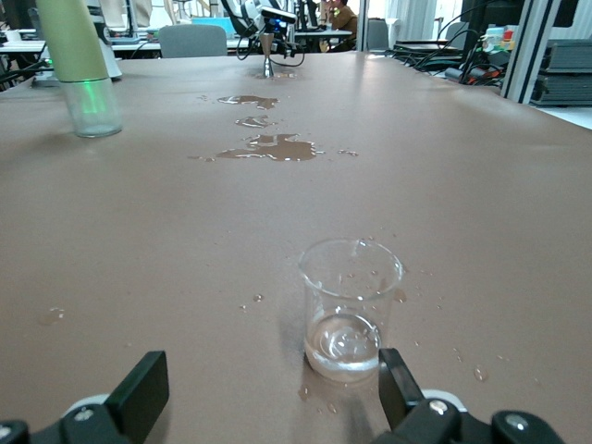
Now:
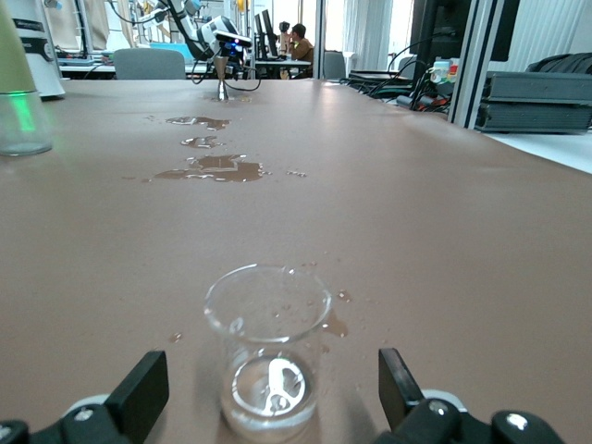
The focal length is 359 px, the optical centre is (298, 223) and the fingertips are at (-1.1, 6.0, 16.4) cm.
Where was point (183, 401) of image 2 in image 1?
[271, 349]
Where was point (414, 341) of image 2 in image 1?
[467, 309]
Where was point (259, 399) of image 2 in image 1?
[336, 346]
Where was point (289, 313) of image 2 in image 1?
[357, 279]
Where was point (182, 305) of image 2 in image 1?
[260, 271]
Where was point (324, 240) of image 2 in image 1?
[380, 216]
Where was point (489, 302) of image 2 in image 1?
[539, 277]
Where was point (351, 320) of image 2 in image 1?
[408, 288]
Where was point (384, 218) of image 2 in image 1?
[436, 197]
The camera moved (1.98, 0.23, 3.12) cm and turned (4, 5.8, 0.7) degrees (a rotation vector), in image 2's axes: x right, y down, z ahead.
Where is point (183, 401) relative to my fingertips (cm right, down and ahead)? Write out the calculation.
Same point in image 1: (271, 349)
Lens distortion: small
Without the rotation = (271, 349) rotated by (-4, -5.8, -0.7) degrees = (235, 380)
Shift in x = 235 − 183 = 52 px
Pixels from centre = 235 − 298 = -63 px
Depth = (focal length × move right − pixels from centre × move ahead) / shift = (359 × 1.98 − (-63) × 3.12) / 52 = (710.82 − (-196.56)) / 52 = 907.38 / 52 = 17.4 cm
Right of the camera = (x − centre x) × depth / focal length = (183 − 298) × 17.4 / 359 = -5.6 cm
Down from the camera = (y − centre y) × depth / focal length = (401 − 223) × 17.4 / 359 = 8.6 cm
Offset = (right, down, depth) − fingertips = (-5.6, 8.6, 17.4) − (-1.1, 6.0, 16.4) = (-4.5, 2.6, 1.0) cm
Between the fingers? no
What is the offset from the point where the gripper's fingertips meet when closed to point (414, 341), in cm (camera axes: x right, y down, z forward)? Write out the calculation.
Same point in image 1: (467, 309)
Lens distortion: small
Without the rotation = (467, 309) rotated by (-4, -5.8, -0.7) degrees = (428, 330)
Shift in x = 428 − 414 = 14 px
Pixels from centre = 428 − 298 = 130 px
Depth = (focal length × move right − pixels from centre × move ahead) / shift = (359 × 1.98 − 130 × 3.12) / 14 = (710.82 − 405.6) / 14 = 305.22 / 14 = 21.8 cm
Right of the camera = (x − centre x) × depth / focal length = (414 − 298) × 21.8 / 359 = 7.0 cm
Down from the camera = (y − centre y) × depth / focal length = (341 − 223) × 21.8 / 359 = 7.2 cm
Offset = (right, down, depth) − fingertips = (7.0, 7.2, 21.8) − (-1.1, 6.0, 16.4) = (8.1, 1.2, 5.4) cm
Between the fingers? no
